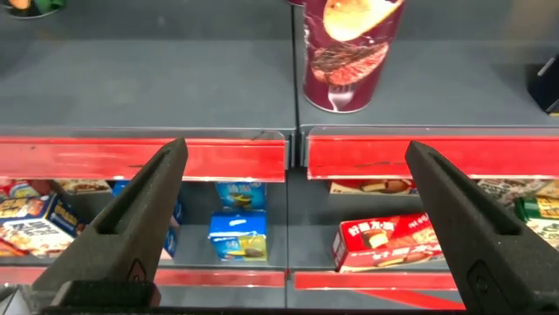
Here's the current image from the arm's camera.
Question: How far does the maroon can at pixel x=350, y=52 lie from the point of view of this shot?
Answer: Around 21 centimetres.

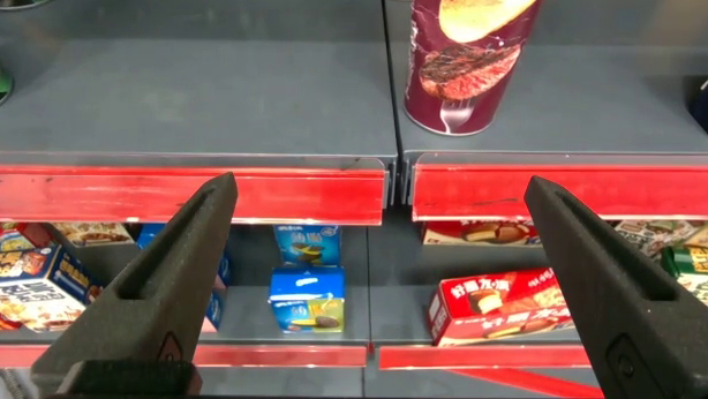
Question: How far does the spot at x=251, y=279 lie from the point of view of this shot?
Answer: Around 62 centimetres.

